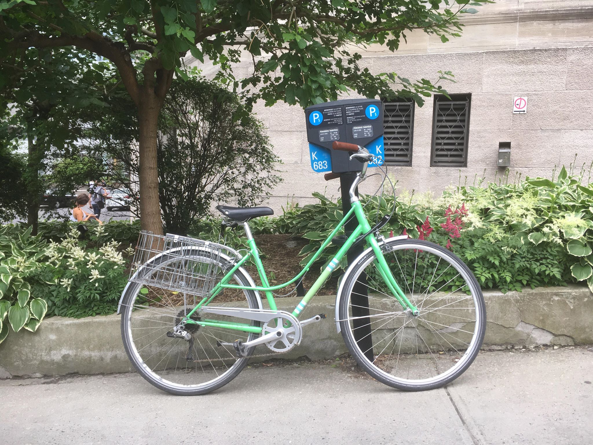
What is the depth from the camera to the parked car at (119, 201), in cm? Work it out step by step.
Edges: (105, 201), (129, 201)
Real size parallel to the image plane ≈ 28.9 cm
Size in the image = 129 - 105 = 24 px
Focal length ≈ 480 px
Depth = focal length * real size / size in the image = 480 * 28.9 / 24 = 578.0 cm
